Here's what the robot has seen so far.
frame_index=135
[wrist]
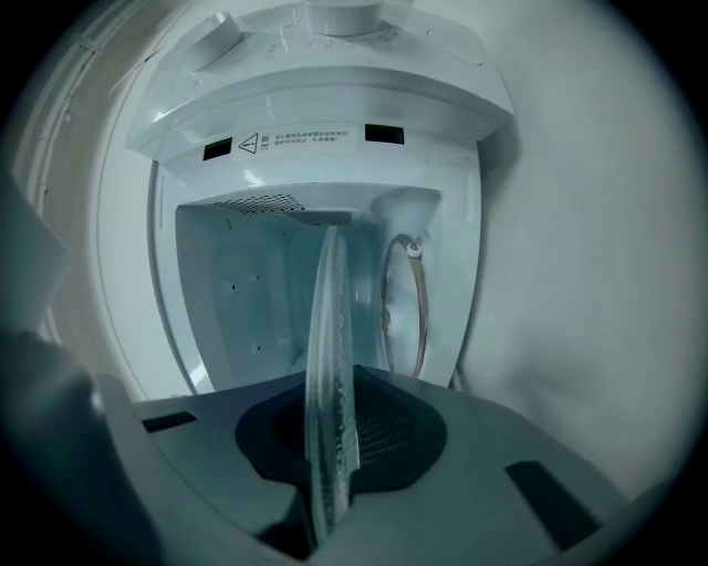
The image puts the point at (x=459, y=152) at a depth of 79 millimeters.
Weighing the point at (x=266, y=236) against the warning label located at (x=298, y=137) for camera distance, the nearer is the warning label located at (x=298, y=137).
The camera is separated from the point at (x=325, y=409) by 69 millimeters.
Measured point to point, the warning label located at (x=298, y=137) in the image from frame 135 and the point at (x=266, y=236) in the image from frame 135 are 196 millimeters apart.
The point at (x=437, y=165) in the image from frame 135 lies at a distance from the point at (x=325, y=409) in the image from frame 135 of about 146 millimeters.
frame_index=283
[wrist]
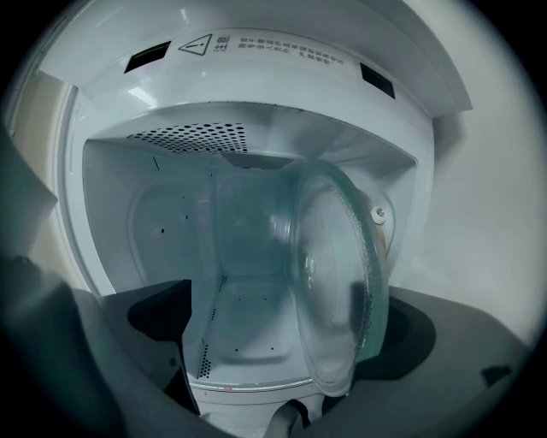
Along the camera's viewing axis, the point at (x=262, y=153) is 86 millimeters out.
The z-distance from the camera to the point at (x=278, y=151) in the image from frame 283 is 78 millimeters.
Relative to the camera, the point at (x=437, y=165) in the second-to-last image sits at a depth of 81 millimeters.
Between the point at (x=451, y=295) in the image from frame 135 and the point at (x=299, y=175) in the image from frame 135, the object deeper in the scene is the point at (x=451, y=295) in the image from frame 135.
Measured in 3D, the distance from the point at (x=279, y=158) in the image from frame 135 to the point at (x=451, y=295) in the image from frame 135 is 133 millimeters.
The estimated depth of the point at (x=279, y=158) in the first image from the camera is 76 millimeters.
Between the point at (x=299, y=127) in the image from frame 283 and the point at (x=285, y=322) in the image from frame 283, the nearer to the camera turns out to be the point at (x=299, y=127) in the image from frame 283.
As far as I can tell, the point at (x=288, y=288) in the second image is 304 millimeters from the camera.
